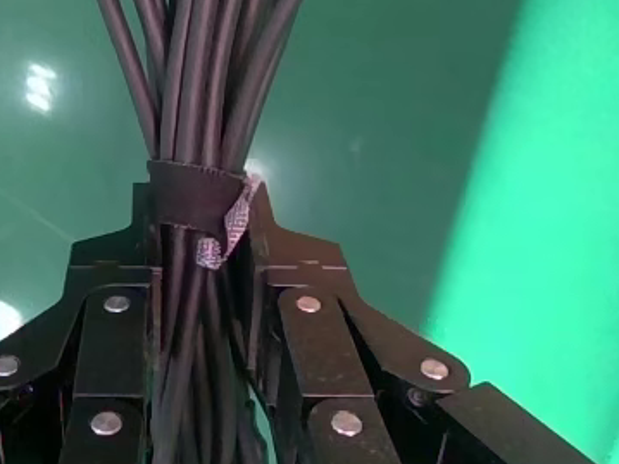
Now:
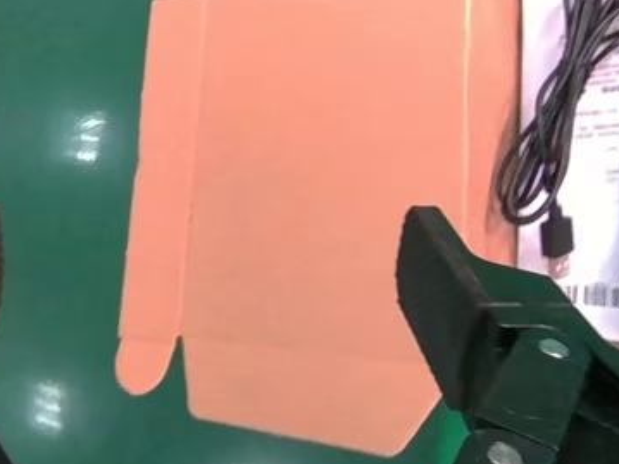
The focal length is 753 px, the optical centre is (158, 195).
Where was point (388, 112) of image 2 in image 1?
out of view
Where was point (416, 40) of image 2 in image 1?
out of view
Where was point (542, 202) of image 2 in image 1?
out of view
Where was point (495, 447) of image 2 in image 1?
on the gripper
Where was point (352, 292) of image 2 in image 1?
out of view
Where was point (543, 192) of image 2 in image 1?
out of view
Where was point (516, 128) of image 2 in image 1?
out of view
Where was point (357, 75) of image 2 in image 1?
out of view
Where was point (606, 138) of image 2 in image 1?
out of view
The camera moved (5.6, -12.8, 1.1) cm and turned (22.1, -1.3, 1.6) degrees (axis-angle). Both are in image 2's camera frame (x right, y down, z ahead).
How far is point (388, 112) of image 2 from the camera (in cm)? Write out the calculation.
Same point in image 1: out of view, so can't triangulate
Estimated depth ≈ 43.9 cm
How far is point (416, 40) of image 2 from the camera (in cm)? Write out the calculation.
Same point in image 1: out of view, so can't triangulate
Estimated depth ≈ 43.3 cm
